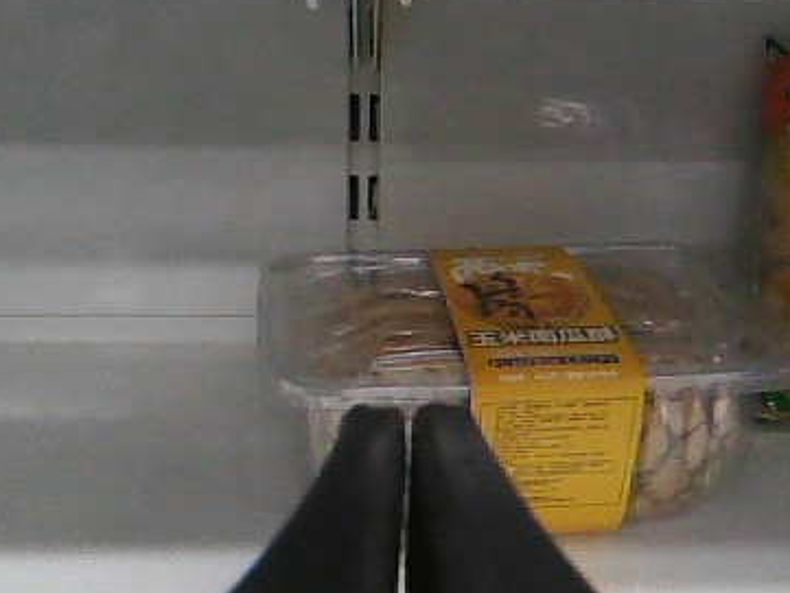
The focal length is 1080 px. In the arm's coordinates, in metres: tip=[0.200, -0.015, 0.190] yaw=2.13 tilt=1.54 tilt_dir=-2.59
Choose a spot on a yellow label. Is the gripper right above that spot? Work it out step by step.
Yellow label: at (550, 357)
Going straight down, the gripper lands: below the image
Gap right in the image ~ 0.066 m
Gap up in the image ~ 0.292 m
Image right, in the arm's axes = (cos(yaw), sin(yaw)) = (cos(2.13), sin(2.13)) = (-0.531, 0.848)
Image up, in the arm's axes = (-sin(yaw), cos(yaw)) = (-0.848, -0.531)
Move = gap right * image right + gap up * image up = 0.066 * (-0.531, 0.848) + 0.292 * (-0.848, -0.531) = (-0.283, -0.099) m
Target = tip + move = (0.200, -0.015) + (-0.283, -0.099) = (-0.083, -0.114) m
Length of the move = sqrt((-0.283)**2 + (-0.099)**2) = 0.300 m
Lined up (within 0.02 m)? 0.300 >= 0.02, so no
